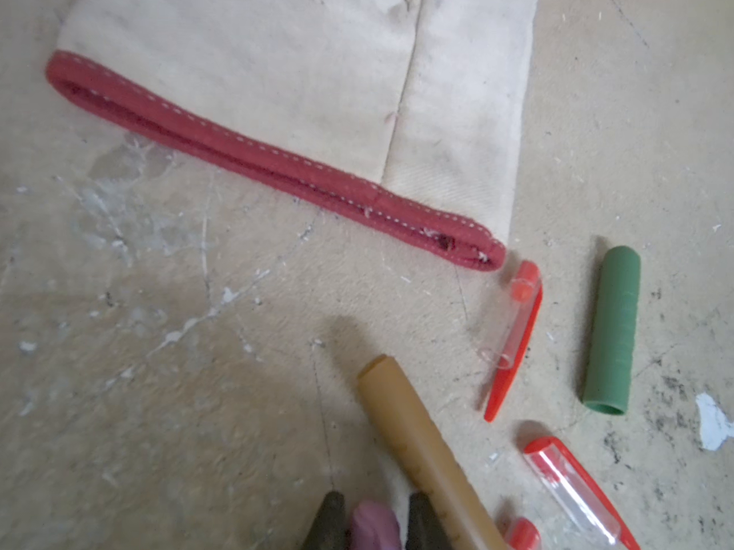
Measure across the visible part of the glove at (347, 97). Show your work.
Real size ≈ 13.6 cm
Edge pixels: (48, 61), (521, 118)
Size in the image = √((521 - 48)² + (118 - 61)²) = 476 px
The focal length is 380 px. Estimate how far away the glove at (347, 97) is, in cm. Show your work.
Distance from the camera = focal length × real size / size in the image = 380 × 13.6 / 476 = 10.9 cm
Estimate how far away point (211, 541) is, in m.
0.09
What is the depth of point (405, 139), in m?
0.12
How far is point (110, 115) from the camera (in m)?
0.10
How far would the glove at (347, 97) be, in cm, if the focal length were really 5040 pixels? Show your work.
Distance from the camera = focal length × real size / size in the image = 5040 × 13.6 / 476 = 144.0 cm
